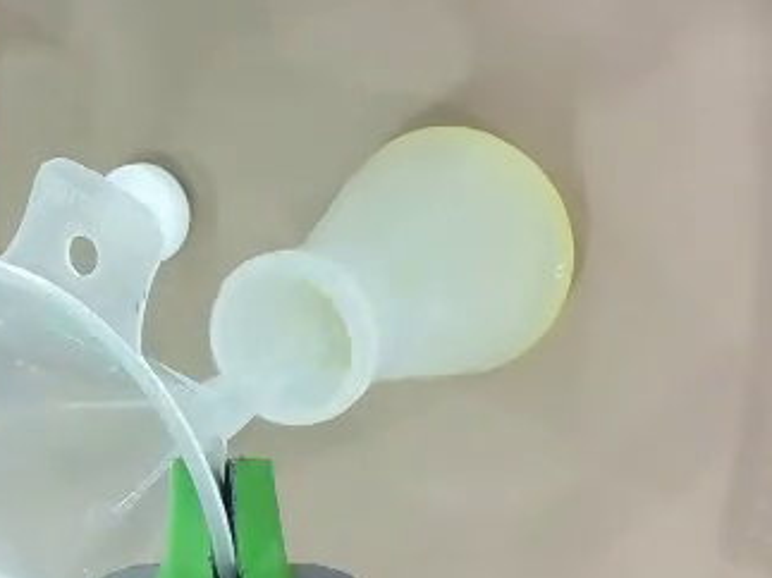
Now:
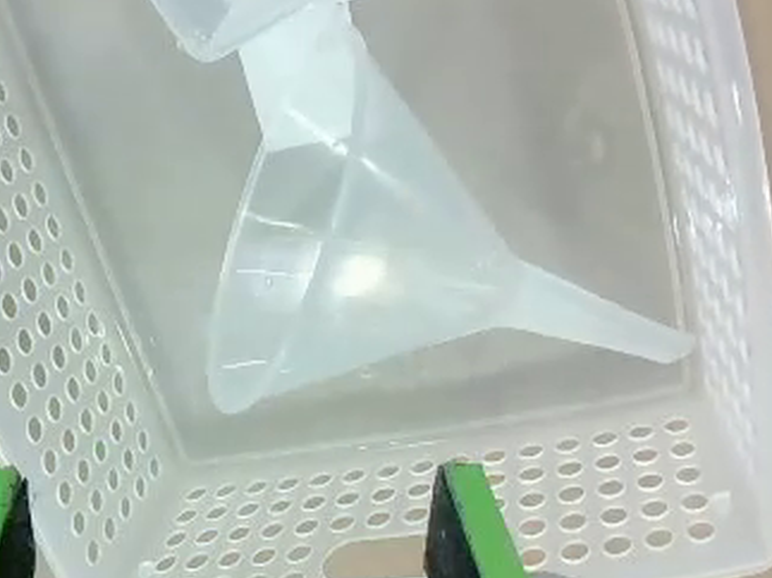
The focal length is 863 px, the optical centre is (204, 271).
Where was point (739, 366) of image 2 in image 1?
out of view
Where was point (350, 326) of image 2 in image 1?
out of view
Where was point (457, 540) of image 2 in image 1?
on the gripper
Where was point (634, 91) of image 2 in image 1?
out of view
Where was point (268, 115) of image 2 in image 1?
out of view
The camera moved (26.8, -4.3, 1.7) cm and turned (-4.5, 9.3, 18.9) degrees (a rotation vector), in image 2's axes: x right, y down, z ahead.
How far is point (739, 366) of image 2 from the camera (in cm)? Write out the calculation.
Match in image 1: out of view, so can't triangulate
Estimated depth ≈ 18.8 cm
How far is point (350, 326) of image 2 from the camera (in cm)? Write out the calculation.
Match in image 1: out of view, so can't triangulate
Estimated depth ≈ 28.2 cm
